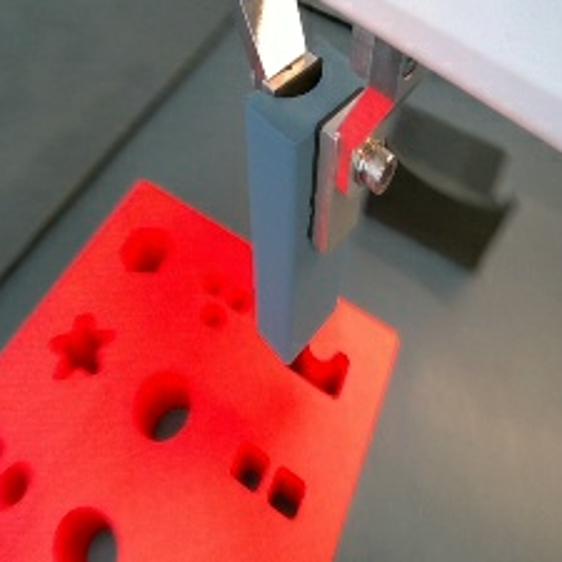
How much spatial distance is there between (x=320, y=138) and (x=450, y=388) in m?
0.26

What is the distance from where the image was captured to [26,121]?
34.8cm

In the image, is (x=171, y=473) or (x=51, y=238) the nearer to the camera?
(x=171, y=473)

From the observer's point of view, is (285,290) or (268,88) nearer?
(268,88)

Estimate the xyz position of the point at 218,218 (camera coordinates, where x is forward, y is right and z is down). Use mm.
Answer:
(381, -60, -45)

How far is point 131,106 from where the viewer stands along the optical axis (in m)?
0.43

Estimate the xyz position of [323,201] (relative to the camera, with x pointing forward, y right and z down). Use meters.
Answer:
(0.125, 0.014, -0.019)

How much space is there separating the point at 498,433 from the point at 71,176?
0.42 m

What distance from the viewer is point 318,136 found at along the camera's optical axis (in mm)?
117

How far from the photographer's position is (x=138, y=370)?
256 mm

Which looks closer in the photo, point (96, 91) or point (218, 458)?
point (218, 458)

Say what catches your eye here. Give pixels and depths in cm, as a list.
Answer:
- red board [123,463]: 23.0 cm

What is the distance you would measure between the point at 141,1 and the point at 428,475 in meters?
0.45

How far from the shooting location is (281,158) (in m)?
0.12

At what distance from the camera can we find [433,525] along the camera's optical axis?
0.27 meters

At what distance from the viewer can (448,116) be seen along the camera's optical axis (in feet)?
1.54

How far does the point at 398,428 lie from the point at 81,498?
220 millimetres

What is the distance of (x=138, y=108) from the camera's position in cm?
43.5
